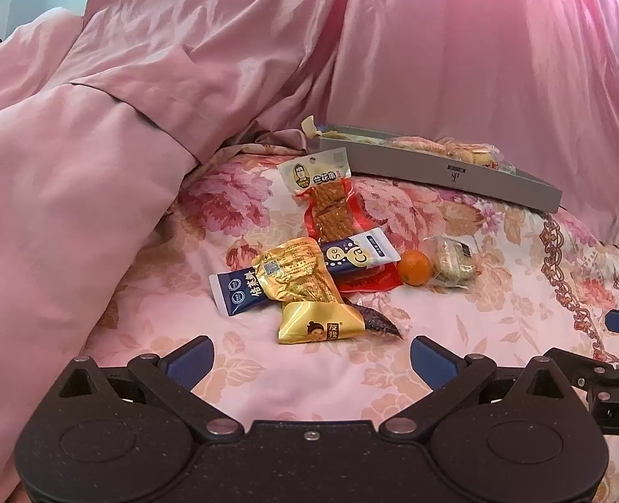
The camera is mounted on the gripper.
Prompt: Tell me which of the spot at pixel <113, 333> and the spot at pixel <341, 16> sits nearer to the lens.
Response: The spot at pixel <113, 333>.

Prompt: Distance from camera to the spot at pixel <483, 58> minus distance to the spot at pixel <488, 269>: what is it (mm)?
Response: About 151 millimeters.

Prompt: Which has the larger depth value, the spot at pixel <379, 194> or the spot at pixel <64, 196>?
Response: The spot at pixel <379, 194>.

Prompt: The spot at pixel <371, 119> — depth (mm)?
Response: About 528 millimeters.

